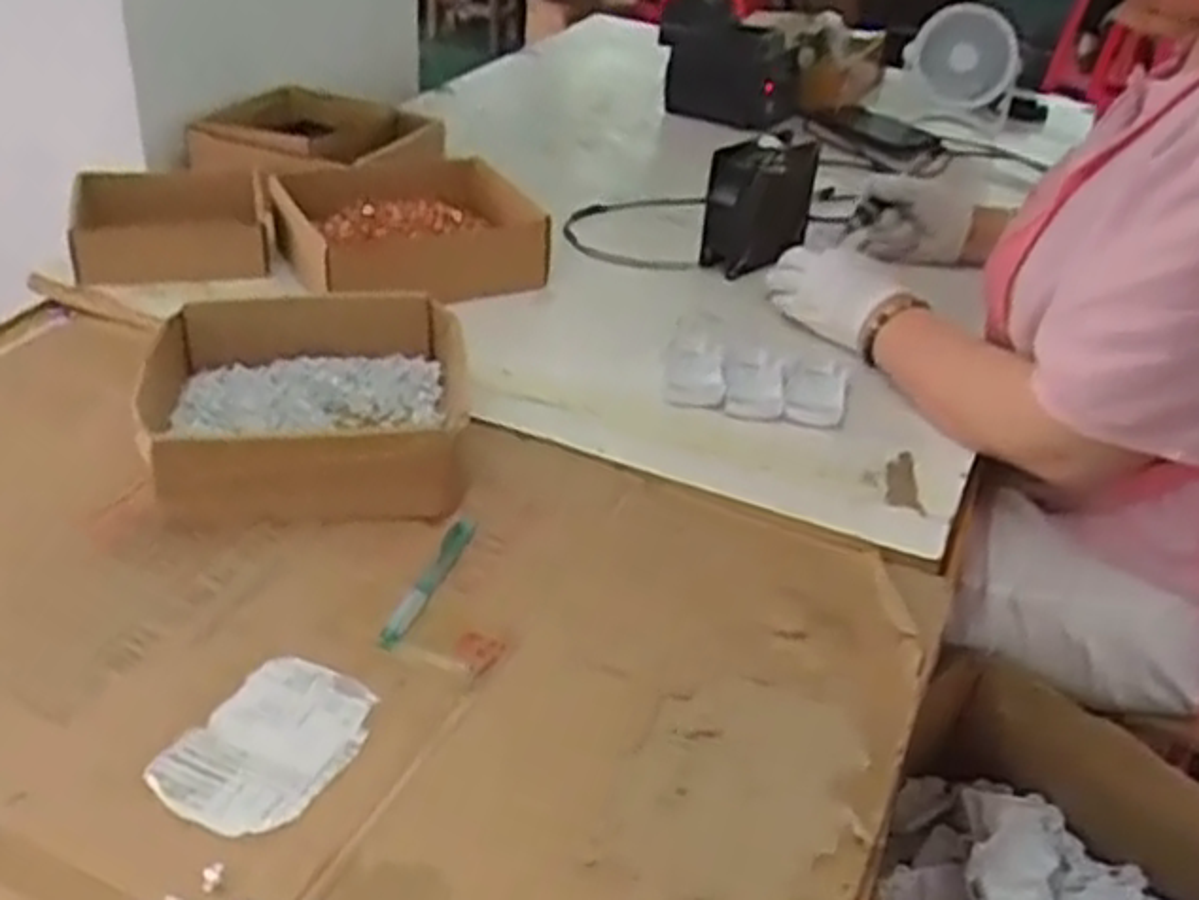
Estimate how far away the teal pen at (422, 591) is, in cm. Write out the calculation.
Edge pixels: (469, 519), (384, 647)
Real size parallel to the image plane ~ 9.7 cm
Size in the image = sqrt((469 - 384)**2 + (647 - 519)**2) = 154 px
Focal length ~ 1200 px
Depth = focal length * real size / size in the image = 1200 * 9.7 / 154 = 75.6 cm
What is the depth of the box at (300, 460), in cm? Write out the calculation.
Edge pixels: (133, 407), (467, 407)
Real size parallel to the image plane ~ 24.1 cm
Size in the image = 467 - 133 = 334 px
Depth = focal length * real size / size in the image = 1200 * 24.1 / 334 = 86.6 cm
